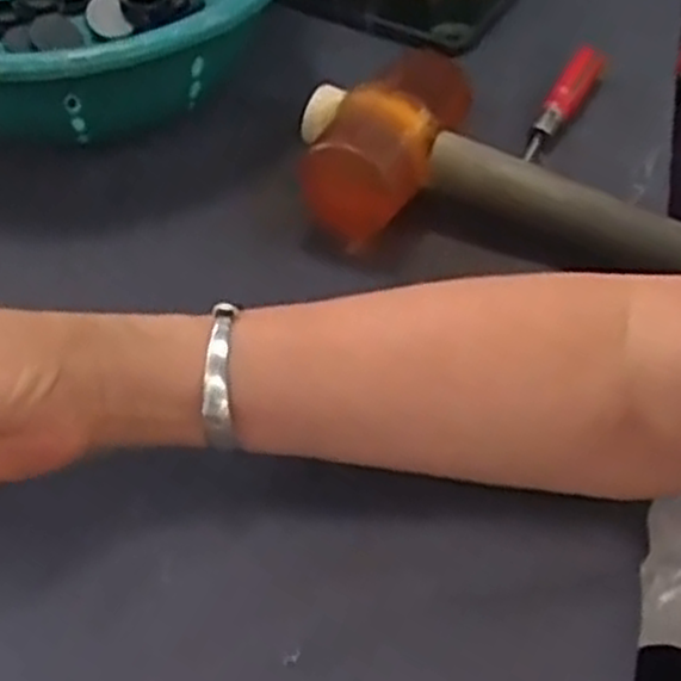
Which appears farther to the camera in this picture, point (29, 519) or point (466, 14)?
point (466, 14)

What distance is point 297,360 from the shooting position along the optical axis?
346 mm

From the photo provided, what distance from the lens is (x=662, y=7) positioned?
2.152ft

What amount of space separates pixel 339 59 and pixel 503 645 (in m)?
0.411

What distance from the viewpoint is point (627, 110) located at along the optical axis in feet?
1.877

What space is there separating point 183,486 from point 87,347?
7.5 cm

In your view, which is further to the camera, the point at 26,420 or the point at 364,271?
the point at 364,271

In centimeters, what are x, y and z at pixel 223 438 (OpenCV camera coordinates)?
(-4.4, 3.7, 34.6)

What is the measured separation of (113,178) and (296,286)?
11.4 cm

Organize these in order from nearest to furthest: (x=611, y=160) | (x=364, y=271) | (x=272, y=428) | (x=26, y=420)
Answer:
(x=26, y=420), (x=272, y=428), (x=364, y=271), (x=611, y=160)

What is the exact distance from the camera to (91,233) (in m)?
0.498

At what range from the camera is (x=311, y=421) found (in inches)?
13.72

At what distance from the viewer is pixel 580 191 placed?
464 millimetres

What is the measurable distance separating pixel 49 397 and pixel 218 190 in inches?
8.16

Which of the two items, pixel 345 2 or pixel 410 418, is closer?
pixel 410 418

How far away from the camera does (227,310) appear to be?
35.1 cm

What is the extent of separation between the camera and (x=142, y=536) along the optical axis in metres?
0.357

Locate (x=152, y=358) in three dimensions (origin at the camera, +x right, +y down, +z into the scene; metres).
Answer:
(-0.069, 0.007, 0.337)

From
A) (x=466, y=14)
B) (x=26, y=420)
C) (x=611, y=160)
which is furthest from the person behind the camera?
(x=466, y=14)

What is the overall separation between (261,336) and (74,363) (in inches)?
2.71

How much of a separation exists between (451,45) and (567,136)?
0.107 metres

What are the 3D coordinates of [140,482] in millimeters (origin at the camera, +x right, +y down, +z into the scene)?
(-81, 58, 371)

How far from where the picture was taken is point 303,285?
1.606ft
